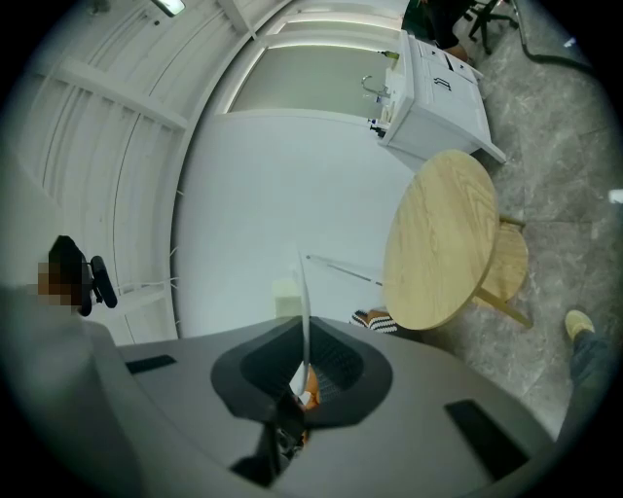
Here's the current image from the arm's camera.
Q1. Work out how far pixel (215,155) is from the camera's viewpoint. Answer in inches. Leave out the unit.
A1. 27.1

Q2. What is the distance between the camera and pixel (329,274)? Answer in inches. Leave out the unit.
A2. 29.4

Q3. In three-dimensional space, how far apart are pixel (220,204) and pixel (215,155)? Answer in inches. Leave out the unit.
A3. 12.5

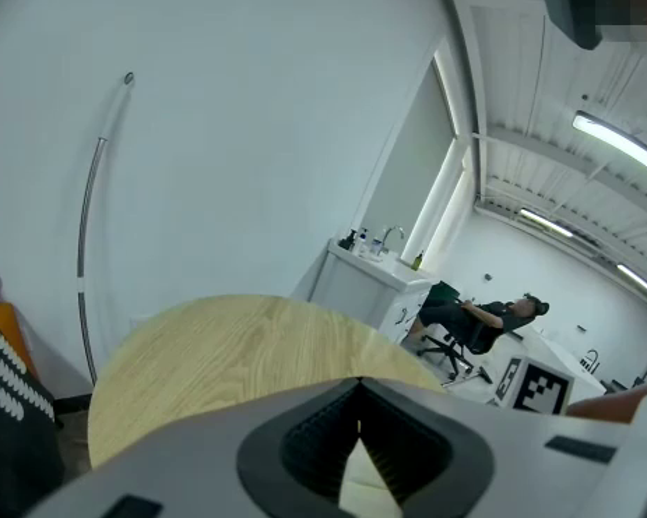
Q4. Work out how far pixel (387,391) is from the camera's viewpoint. Answer in inches. Leave out the unit.
A4. 3.2

Q5. What is the distance between the camera and pixel (473,443)? Answer in inches. Leave out the unit.
A5. 1.6

Q6. In three-dimensional space, how far apart are pixel (229,197) and pixel (241,152)? Answer in inches. Leave out the unit.
A6. 5.0

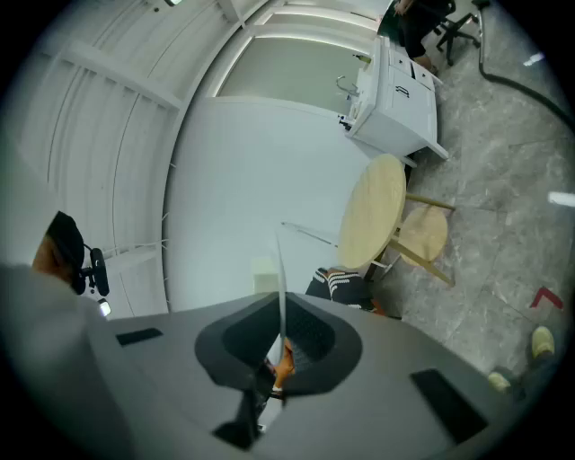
Q7. Work out how far pixel (399,123) is from the camera's viewpoint. Answer in inches. Leave out the unit.
A7. 20.8

Q8. What is the distance between the camera and pixel (225,142)? Answer in inches. Leave out the unit.
A8. 34.6

Q9. In three-dimensional space, how far apart are pixel (298,122) and pixel (225,142)? Answer in inches. Leave out the unit.
A9. 22.5

